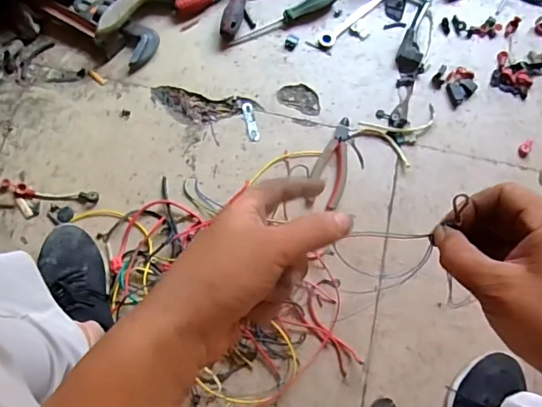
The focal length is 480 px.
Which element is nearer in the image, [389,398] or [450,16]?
[389,398]

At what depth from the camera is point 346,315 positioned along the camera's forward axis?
0.69 m

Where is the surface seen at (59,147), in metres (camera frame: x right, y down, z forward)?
(-0.324, -0.086, 0.736)

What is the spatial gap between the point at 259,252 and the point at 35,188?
0.57 metres

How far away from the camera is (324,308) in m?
0.69

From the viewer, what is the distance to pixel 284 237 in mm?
266

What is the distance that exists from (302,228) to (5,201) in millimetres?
597

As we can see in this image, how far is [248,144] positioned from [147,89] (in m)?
0.19

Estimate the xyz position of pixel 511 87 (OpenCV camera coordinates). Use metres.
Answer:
(0.392, -0.189, 0.802)

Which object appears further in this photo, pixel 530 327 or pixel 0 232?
pixel 0 232

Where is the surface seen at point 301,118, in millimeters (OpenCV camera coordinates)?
(48, -135, 775)

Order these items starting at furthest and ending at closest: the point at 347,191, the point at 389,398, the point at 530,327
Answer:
the point at 347,191
the point at 389,398
the point at 530,327

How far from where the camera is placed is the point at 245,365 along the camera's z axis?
66.5 centimetres

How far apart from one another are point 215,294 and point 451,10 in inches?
30.52

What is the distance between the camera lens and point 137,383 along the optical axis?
236 millimetres

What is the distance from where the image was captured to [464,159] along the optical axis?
2.514 ft

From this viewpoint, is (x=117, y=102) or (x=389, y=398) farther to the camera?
(x=117, y=102)

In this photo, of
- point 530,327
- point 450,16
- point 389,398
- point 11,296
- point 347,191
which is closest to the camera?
point 530,327

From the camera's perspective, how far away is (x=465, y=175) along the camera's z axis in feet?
2.48

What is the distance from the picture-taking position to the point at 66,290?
2.016 ft

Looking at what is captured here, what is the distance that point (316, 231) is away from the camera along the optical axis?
278mm

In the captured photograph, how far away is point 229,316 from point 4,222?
0.57m

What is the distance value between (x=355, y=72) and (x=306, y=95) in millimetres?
92
